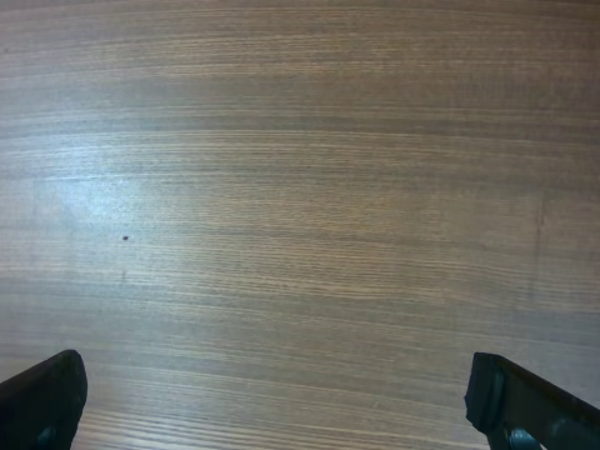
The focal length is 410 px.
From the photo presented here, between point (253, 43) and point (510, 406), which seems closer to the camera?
point (510, 406)

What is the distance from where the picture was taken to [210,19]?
1.295 ft

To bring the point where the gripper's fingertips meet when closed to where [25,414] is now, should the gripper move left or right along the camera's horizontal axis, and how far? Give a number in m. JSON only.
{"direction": "left", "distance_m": 0.046}

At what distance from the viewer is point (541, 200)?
1.174ft

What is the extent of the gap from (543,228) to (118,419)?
0.432 meters

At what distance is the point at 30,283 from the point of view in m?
0.402

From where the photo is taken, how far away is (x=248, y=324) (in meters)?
0.378

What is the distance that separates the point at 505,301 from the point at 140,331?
337 millimetres

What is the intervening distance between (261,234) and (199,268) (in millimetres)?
69

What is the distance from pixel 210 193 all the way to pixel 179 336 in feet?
0.463

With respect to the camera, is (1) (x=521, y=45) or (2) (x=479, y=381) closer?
(2) (x=479, y=381)

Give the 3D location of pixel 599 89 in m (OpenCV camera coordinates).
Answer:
(0.258, -0.117, 0.357)

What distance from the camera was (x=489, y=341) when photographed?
1.172ft

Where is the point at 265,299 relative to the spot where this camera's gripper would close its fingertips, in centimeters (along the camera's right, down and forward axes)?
(-2.8, 3.5, 28.3)

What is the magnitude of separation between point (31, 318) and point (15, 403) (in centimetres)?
40.6

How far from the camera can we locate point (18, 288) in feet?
1.324

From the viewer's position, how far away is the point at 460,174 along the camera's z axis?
0.365 m

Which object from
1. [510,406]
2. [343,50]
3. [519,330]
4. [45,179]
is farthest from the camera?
[45,179]

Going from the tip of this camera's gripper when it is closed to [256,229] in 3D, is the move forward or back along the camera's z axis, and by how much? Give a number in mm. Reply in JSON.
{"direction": "forward", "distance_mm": 286}

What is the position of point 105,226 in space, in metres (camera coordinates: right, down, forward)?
(-0.195, 0.002, 0.396)

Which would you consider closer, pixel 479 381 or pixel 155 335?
pixel 479 381

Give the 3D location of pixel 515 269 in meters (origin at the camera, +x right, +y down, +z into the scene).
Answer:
(0.186, 0.038, 0.357)

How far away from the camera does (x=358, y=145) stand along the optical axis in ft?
1.231

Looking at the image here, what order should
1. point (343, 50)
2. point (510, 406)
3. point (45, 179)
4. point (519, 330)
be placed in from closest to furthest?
point (510, 406), point (519, 330), point (343, 50), point (45, 179)

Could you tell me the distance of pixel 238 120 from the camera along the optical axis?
388mm

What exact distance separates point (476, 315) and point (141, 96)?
377 mm

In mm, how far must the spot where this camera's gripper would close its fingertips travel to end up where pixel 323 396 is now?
301
